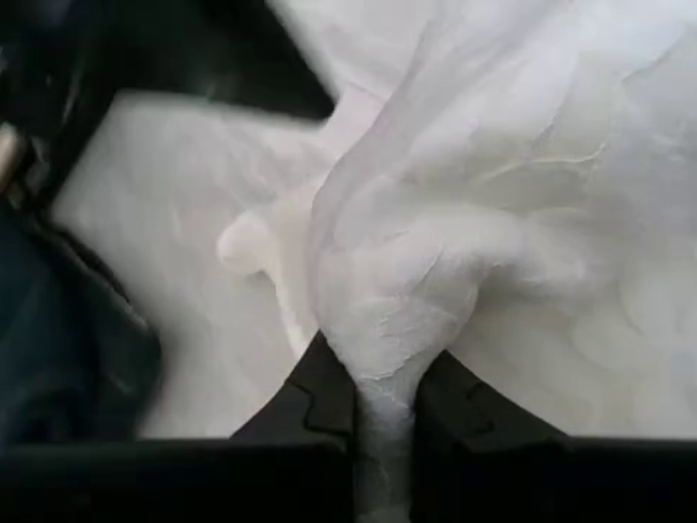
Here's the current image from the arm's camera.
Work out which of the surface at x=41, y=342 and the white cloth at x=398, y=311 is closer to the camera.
white cloth at x=398, y=311
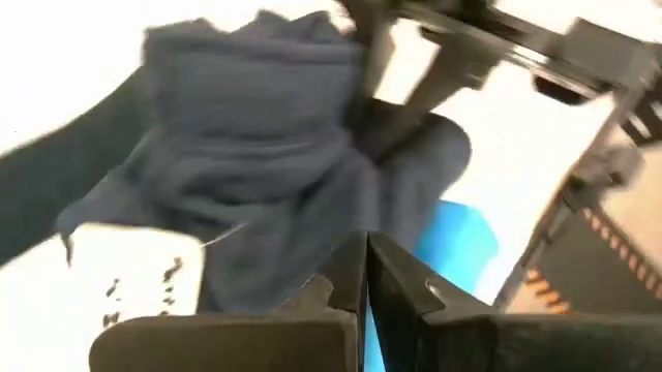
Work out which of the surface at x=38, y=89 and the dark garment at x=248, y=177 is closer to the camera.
dark garment at x=248, y=177
